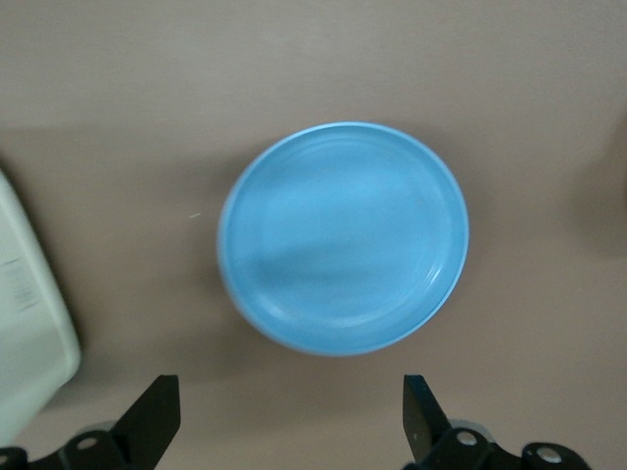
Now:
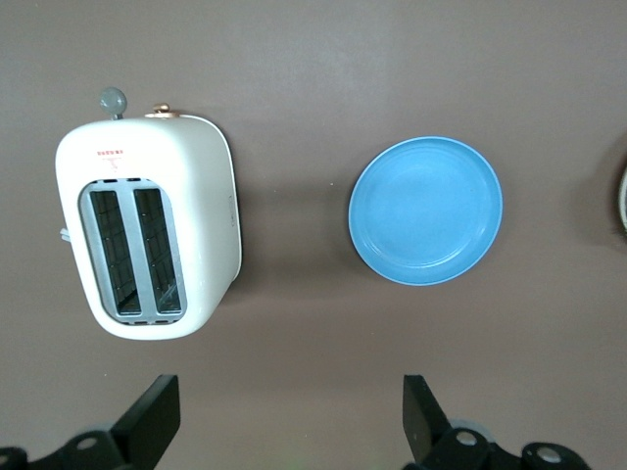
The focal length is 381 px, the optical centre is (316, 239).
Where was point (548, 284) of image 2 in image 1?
[545, 320]
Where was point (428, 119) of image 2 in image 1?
[332, 94]
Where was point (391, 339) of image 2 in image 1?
[329, 422]
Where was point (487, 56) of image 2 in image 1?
out of view
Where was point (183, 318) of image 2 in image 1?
out of view
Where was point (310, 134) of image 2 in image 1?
[140, 140]
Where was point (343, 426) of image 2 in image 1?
out of view
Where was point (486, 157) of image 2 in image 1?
[434, 145]
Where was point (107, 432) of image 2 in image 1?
on the gripper
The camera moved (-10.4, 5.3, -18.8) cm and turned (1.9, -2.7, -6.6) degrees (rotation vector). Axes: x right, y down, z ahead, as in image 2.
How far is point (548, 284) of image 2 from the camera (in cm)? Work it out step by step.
Match in image 1: (545, 320)
Lens distortion: small
With the camera's turn undone = (545, 320) rotated by (-1.9, 2.7, 6.6) degrees = (560, 364)
Parallax in y = 364 - 284 = 80 px
Pixels from centre = 364 - 239 = 125 px
Depth = (focal length · move down - pixels from centre · move ahead) / parallax = (381 · 5.3 - 125 · (-18.8)) / 80 = (2019.3 - (-2350)) / 80 = 4369.3 / 80 = 54.6 cm
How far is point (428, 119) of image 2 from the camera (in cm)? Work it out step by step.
Match in image 1: (332, 94)
Lens distortion: small
With the camera's turn undone = (332, 94) rotated by (-1.9, 2.7, 6.6) degrees = (365, 111)
Parallax in x = 365 - 428 = -63 px
Pixels from centre = 365 - 316 = 49 px
Depth = (focal length · move right - pixels from centre · move ahead) / parallax = (381 · (-10.4) - 49 · (-18.8)) / (-63) = (-3962.4 - (-921.2)) / (-63) = -3041.2 / (-63) = 48.3 cm
